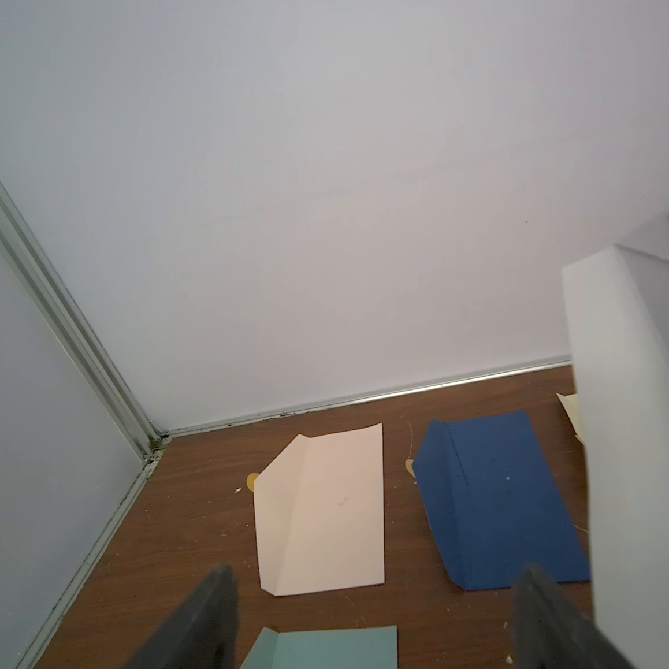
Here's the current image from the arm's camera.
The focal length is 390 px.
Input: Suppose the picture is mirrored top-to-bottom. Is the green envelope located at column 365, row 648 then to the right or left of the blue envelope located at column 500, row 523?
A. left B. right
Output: A. left
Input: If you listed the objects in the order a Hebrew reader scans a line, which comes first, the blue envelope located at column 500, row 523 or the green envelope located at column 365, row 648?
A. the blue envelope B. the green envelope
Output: A. the blue envelope
